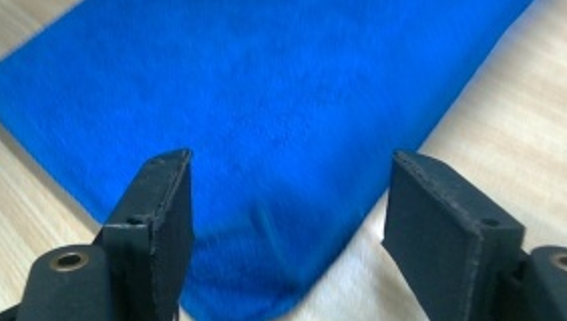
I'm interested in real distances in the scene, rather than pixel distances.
Prompt: Straight-line distance, pixel 97,165 to pixel 210,311? A rough figure will do.
Response: Straight line: 67mm.

Prompt: Pixel 95,63 is it farther from camera than pixel 97,165? Reply YES or NO.
Response: YES

Prompt: Give me the range from the camera to pixel 356,49. A rough figure will do.
Response: It's 160mm away.

Prompt: Taking depth into account, what's the distance between pixel 543,169 and pixel 242,289? A rough figure will do.
Response: I get 96mm.

Prompt: What distance separates pixel 543,169 from the camera? A rough figure will do.
Response: Looks like 135mm.

